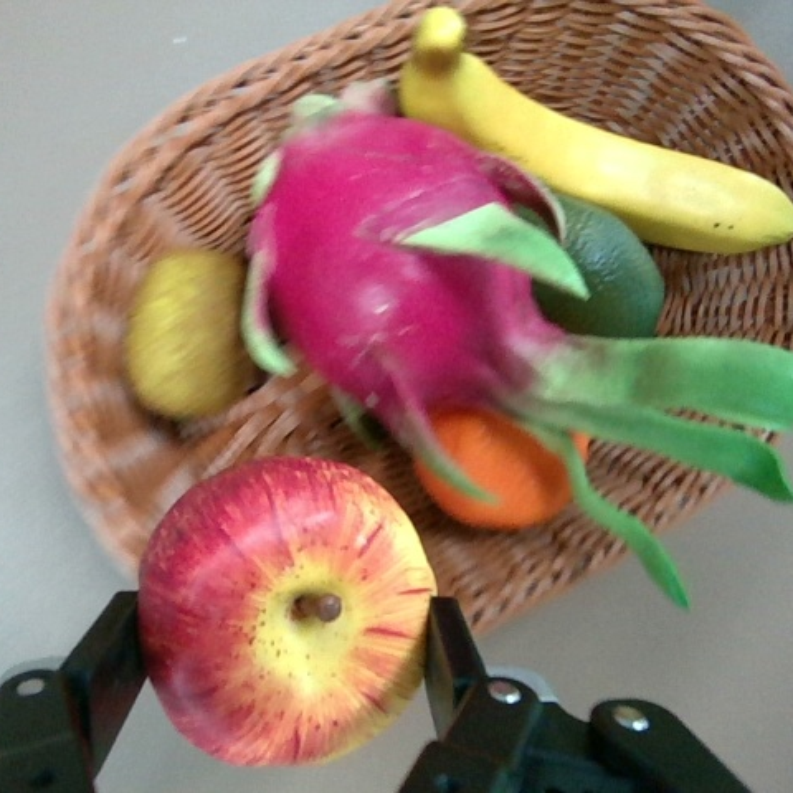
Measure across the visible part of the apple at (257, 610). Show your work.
Actual size ≈ 6.3 cm
Edges: (139, 610), (427, 610)
Size in the image = 427 − 139 = 288 px
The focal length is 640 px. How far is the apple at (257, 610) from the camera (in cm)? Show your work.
Distance from the camera = focal length × actual size ÷ size in the image = 640 × 6.3 ÷ 288 = 14.0 cm
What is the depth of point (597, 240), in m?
0.255
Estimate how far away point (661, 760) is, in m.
0.093
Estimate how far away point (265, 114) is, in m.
0.256
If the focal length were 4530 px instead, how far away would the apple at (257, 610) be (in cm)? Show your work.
Distance from the camera = focal length × actual size ÷ size in the image = 4530 × 6.3 ÷ 288 = 99.1 cm
